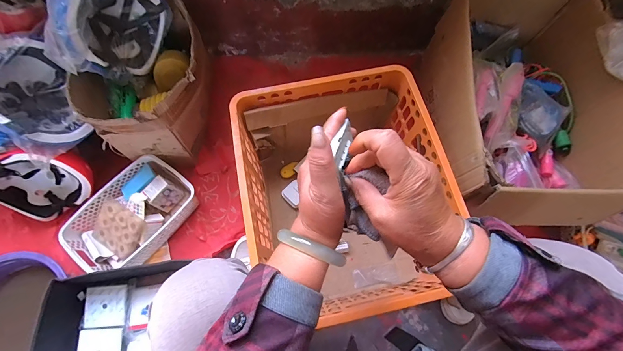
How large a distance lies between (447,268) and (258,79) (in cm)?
82.7

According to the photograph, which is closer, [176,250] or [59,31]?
[59,31]

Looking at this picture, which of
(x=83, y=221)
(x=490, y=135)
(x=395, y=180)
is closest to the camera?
(x=395, y=180)

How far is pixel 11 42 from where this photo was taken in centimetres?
61.1

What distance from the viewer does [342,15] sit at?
878 millimetres

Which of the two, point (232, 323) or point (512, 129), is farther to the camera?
point (512, 129)

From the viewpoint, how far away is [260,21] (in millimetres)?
869

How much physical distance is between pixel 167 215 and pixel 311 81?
52.4cm

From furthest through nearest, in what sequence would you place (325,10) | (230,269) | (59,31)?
1. (325,10)
2. (59,31)
3. (230,269)

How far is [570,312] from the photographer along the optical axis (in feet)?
0.779

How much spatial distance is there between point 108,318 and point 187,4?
2.683 ft

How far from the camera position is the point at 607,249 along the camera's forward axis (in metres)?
0.711

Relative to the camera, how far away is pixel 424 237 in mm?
239

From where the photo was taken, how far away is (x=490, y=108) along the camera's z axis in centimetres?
68.3

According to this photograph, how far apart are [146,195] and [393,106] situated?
0.656 metres

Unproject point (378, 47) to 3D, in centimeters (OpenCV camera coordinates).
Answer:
(22.0, -42.5, 96.8)

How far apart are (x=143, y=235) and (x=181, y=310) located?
516mm

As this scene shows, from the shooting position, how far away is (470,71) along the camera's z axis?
24.19 inches

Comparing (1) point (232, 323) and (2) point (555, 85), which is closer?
(1) point (232, 323)

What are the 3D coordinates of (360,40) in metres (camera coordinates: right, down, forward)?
(0.158, -0.438, 0.949)

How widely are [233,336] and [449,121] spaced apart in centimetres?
61.4

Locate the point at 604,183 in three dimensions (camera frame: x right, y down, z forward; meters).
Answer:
(0.749, 0.021, 0.748)

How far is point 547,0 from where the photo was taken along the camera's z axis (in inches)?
30.68
